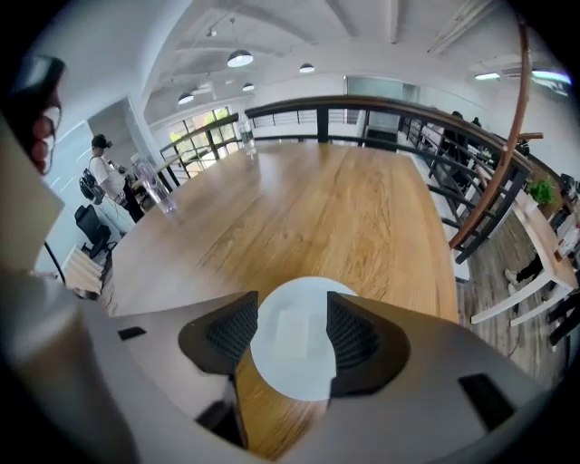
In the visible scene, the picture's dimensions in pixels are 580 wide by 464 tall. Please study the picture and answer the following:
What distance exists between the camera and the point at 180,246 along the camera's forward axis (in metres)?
0.274

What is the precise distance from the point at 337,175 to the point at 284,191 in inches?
6.73

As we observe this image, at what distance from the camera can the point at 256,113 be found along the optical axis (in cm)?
78.3

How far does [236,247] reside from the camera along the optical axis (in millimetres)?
252

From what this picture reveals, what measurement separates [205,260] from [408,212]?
0.443 m

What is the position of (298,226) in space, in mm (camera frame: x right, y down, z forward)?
(13, -3, 269)

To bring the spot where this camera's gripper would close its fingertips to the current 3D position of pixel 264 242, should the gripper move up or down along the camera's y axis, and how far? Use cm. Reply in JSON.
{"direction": "up", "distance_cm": 2.5}

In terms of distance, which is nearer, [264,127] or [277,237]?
[277,237]

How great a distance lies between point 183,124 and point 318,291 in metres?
6.420

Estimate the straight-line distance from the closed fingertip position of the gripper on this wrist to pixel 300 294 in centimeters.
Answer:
8.0

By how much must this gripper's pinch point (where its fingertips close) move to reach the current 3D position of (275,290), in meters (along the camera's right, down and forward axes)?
(-0.015, 0.034, 0.071)

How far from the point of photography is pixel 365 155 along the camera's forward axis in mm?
475

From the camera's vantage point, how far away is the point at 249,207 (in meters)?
0.335

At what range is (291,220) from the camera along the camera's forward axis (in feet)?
0.924

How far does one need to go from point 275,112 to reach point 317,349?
3.549 ft

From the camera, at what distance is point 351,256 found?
0.210 m

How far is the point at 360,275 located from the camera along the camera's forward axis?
0.186 m

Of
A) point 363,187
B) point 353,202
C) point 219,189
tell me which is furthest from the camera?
point 219,189

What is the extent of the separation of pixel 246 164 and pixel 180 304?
556mm

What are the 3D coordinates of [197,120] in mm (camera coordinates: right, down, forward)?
(-3565, -4026, 3723)

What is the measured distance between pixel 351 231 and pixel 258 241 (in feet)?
0.574

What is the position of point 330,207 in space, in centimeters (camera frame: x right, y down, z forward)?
(8.4, -4.5, 29.4)

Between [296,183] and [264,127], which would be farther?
[264,127]

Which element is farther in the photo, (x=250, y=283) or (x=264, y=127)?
(x=264, y=127)

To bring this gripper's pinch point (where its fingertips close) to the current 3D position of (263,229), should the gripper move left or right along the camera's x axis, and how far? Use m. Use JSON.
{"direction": "left", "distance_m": 0.052}

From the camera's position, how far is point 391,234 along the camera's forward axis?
22.5 centimetres

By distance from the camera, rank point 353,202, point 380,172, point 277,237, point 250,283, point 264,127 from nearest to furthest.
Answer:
1. point 250,283
2. point 277,237
3. point 353,202
4. point 380,172
5. point 264,127
